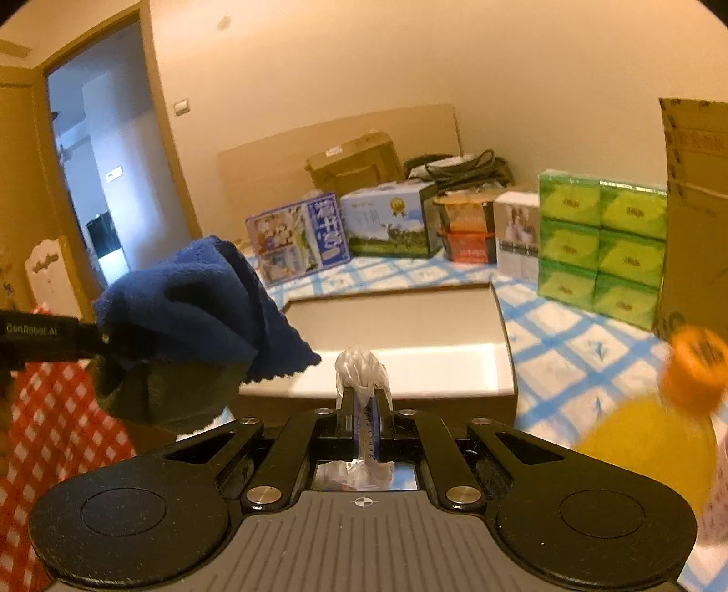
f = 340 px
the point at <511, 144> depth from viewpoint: 1.3 m
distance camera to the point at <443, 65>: 1.5 m
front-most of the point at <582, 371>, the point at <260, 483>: The point at <260, 483>
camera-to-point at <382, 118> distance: 1.6 m
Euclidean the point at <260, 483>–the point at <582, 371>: 0.5 m
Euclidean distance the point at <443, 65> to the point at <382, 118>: 0.5 m
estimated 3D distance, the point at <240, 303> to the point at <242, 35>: 1.9 m
